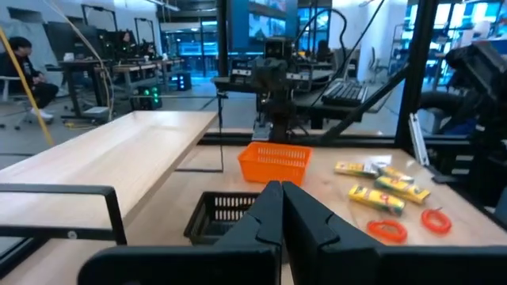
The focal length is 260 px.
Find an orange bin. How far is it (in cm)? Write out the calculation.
Pixel: (264, 169)
Edge pixels: (238, 160), (307, 166)
Apparent span = √((307 - 238)² + (166 - 160)²) = 69 px
Actual span ≈ 16.2 cm
Distance from the camera = focal length × actual span / apparent span = 260 × 16.2 / 69 = 61.0 cm
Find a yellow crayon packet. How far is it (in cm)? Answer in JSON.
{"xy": [370, 197], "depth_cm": 48.1}
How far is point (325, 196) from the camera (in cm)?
52.0
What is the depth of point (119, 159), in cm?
33.6
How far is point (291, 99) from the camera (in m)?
0.728
